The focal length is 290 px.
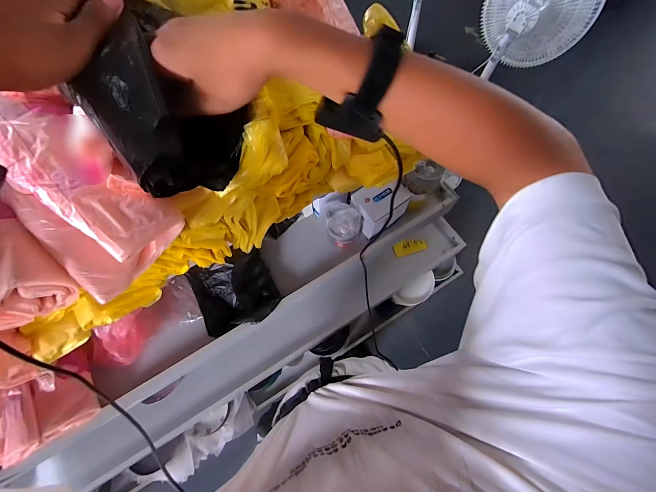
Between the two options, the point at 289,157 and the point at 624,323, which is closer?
the point at 624,323

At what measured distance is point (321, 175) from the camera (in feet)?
1.320

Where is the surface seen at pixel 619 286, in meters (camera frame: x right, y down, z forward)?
(0.187, 0.026, 0.184)

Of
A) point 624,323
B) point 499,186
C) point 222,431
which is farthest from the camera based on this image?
point 222,431

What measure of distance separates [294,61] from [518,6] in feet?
4.685

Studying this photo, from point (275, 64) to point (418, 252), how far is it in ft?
3.635

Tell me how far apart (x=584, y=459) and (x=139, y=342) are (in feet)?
2.520

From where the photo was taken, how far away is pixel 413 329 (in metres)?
1.604

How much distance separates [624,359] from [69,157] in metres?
0.486

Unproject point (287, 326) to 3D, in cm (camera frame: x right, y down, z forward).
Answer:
(-18.5, 36.4, 128.7)

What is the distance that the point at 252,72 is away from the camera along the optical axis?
21.7 cm

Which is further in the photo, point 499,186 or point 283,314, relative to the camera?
point 283,314

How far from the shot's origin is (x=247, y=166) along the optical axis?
30.2cm

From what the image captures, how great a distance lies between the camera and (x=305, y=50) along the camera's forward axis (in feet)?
0.695

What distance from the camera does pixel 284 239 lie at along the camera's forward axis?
0.784 m

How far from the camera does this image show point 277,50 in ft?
0.690

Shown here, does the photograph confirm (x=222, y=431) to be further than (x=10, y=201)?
Yes

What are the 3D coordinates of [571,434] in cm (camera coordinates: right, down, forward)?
(14.5, 11.2, 17.0)

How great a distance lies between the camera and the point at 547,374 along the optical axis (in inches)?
7.70

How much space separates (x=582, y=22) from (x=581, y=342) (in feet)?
5.357

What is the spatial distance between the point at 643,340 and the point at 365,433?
0.743 ft

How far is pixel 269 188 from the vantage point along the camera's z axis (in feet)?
1.188

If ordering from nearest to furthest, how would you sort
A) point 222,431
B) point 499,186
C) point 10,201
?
point 499,186 < point 10,201 < point 222,431
